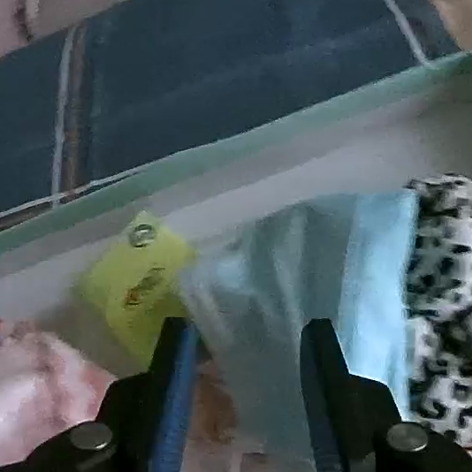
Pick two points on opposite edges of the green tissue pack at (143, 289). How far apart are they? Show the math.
True span ≈ 4.5 cm
Opposite edges: (108, 328), (186, 242)
Span in the image = sqrt((186 - 108)^2 + (328 - 242)^2) = 116 px
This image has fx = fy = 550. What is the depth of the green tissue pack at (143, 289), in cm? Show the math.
Distance = focal length * true span / span in the image = 550 * 4.5 / 116 = 21.3 cm
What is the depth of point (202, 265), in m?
0.169
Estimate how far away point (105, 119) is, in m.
0.291
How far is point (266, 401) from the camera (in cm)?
14.9
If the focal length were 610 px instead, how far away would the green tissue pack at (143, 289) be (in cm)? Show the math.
Distance = focal length * true span / span in the image = 610 * 4.5 / 116 = 23.7 cm
